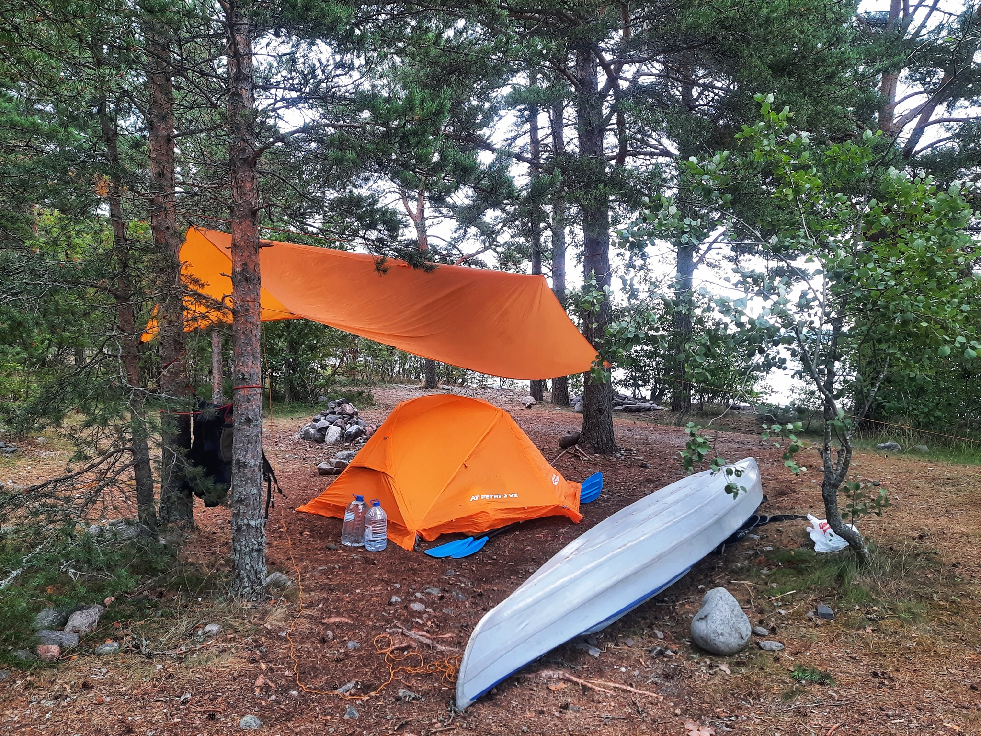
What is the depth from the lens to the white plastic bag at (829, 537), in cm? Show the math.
Opposite edges: (806, 530), (857, 530)
True size across the view ~ 33.4 cm
Apparent size = 857 - 806 = 51 px
Focal length ~ 550 px
Depth = focal length * true size / apparent size = 550 * 33.4 / 51 = 360.2 cm
